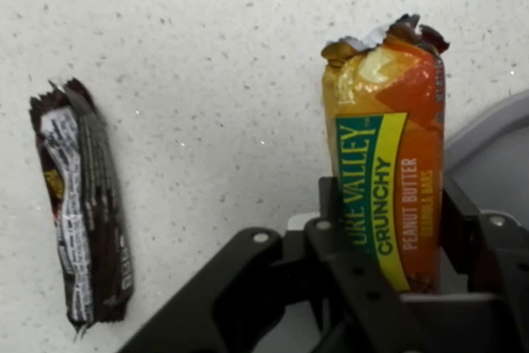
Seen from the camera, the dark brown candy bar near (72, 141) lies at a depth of 19.6 centimeters.
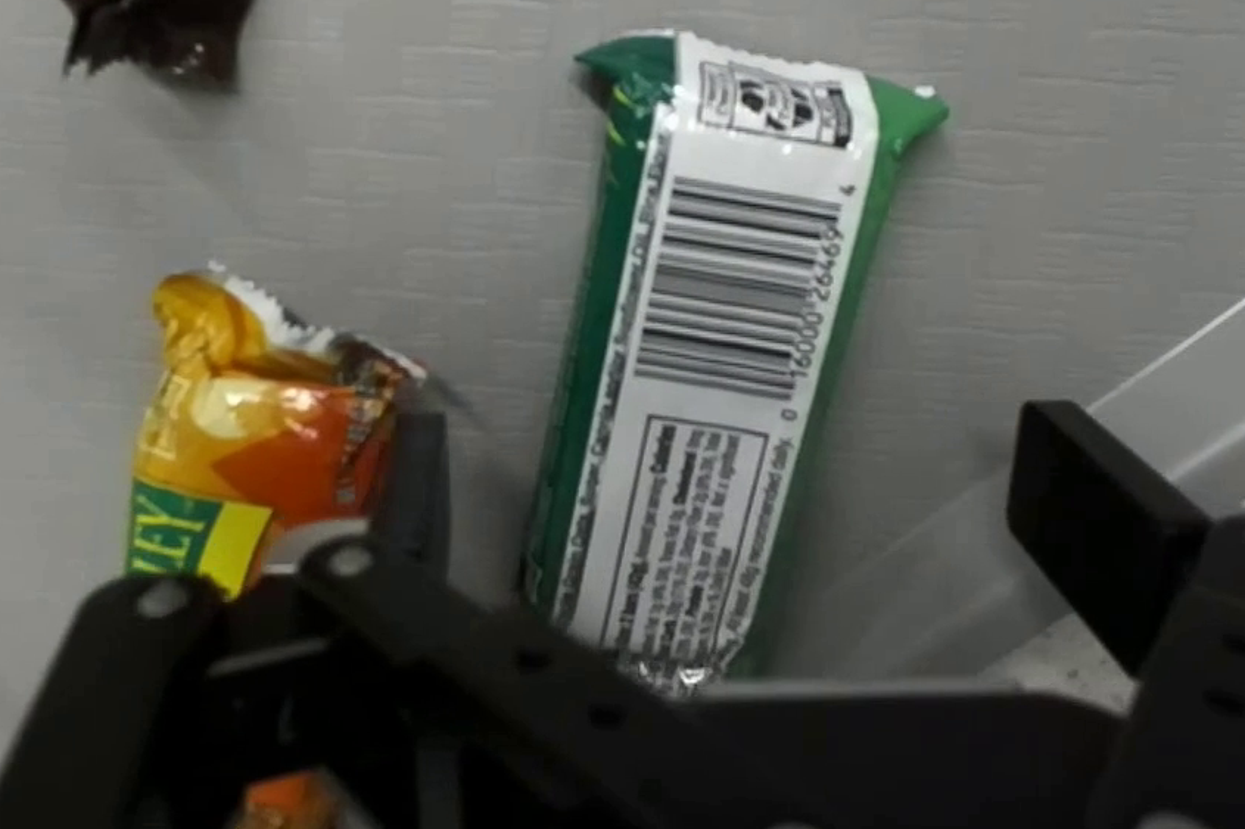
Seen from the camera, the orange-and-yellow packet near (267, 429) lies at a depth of 16.9 centimeters.
